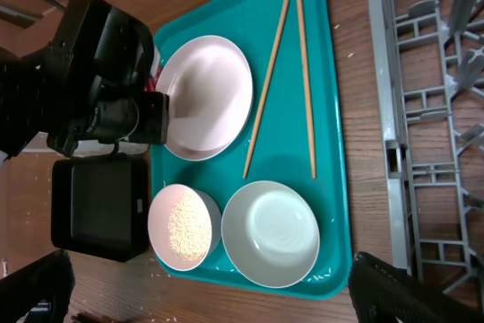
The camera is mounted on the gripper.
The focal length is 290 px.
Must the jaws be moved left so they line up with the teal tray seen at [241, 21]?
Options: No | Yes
No
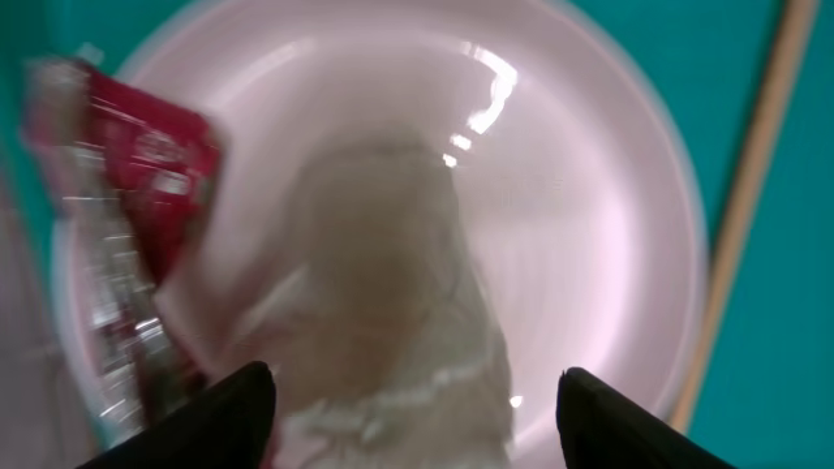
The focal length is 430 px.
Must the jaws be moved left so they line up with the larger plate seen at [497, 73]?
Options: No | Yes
No
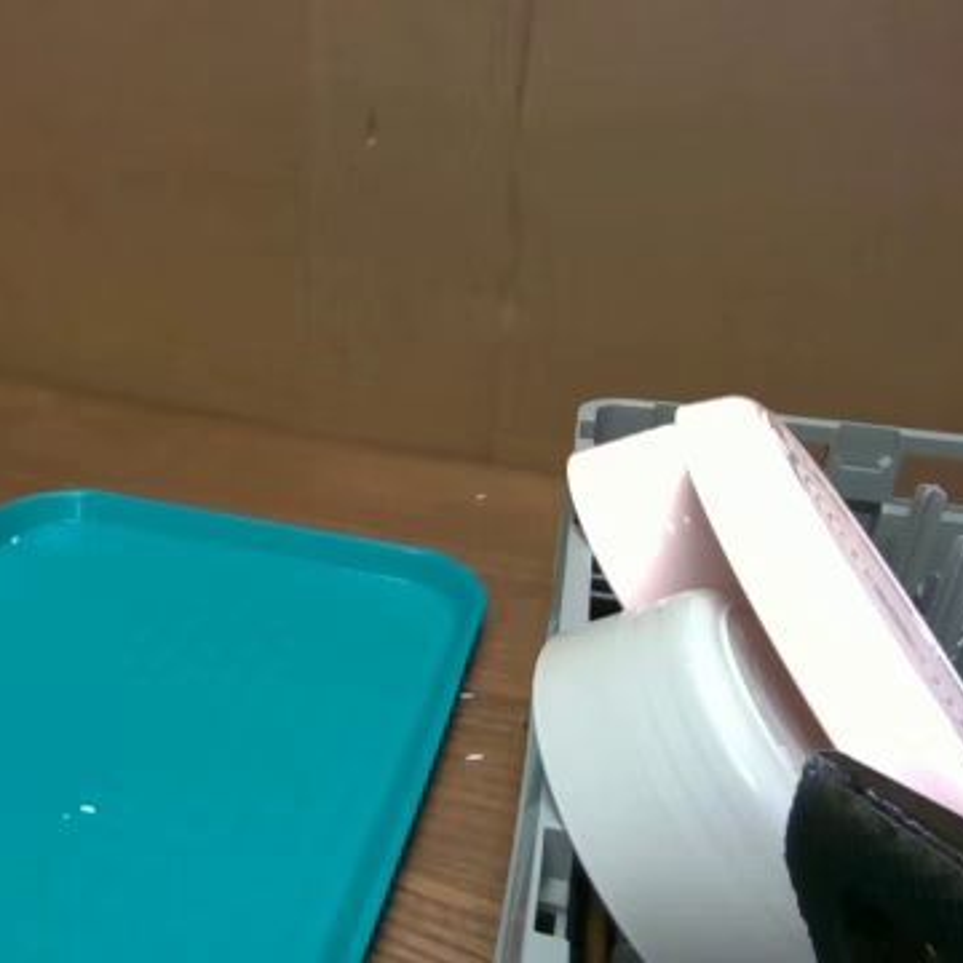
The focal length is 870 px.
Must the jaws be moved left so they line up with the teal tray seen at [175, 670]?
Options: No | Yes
Yes
